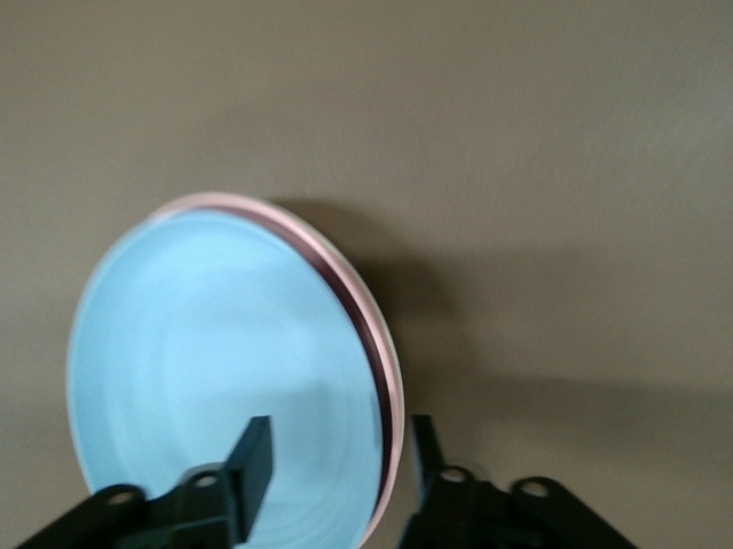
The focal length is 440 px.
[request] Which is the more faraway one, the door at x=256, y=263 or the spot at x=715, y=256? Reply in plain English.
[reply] I can't answer that: there isn't a door in the photo.
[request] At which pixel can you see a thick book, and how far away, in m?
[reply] I can't see the thick book here.
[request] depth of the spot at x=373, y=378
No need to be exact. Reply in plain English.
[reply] The spot at x=373, y=378 appears at a camera distance of 0.18 m.
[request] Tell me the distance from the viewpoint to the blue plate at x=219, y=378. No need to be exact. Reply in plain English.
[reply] The distance between the lens and the blue plate at x=219, y=378 is 0.22 m.
